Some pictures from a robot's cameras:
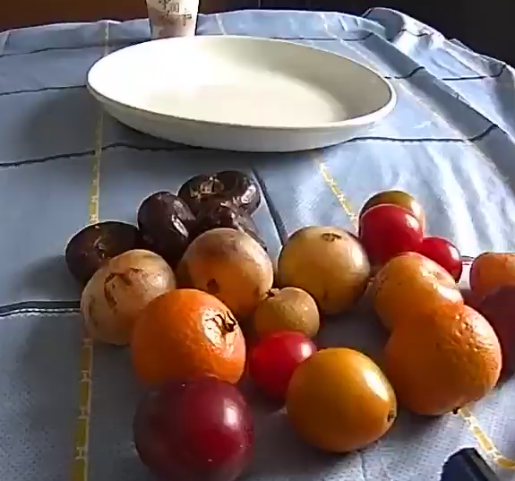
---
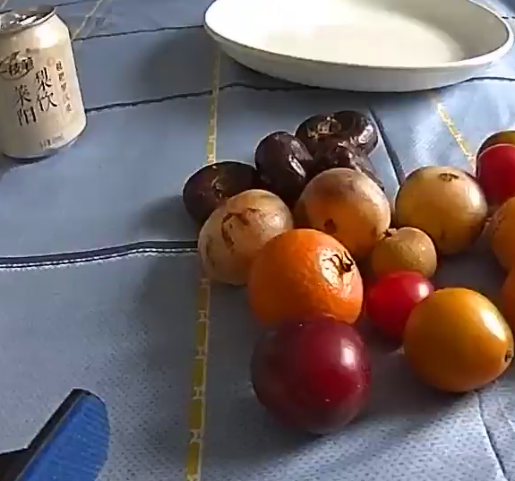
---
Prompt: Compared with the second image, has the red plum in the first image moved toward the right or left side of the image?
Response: left

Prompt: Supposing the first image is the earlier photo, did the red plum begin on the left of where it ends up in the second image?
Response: yes

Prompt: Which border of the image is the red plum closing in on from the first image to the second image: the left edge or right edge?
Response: right edge

